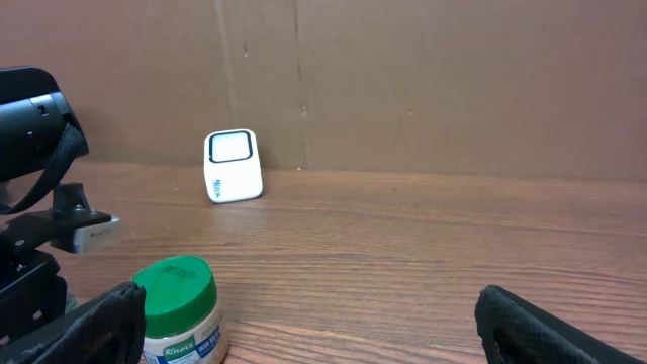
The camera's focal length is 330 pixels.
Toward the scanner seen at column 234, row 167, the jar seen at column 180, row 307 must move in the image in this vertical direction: up.
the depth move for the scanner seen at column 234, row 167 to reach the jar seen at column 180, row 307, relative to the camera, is closer
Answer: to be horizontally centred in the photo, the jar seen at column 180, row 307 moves right.
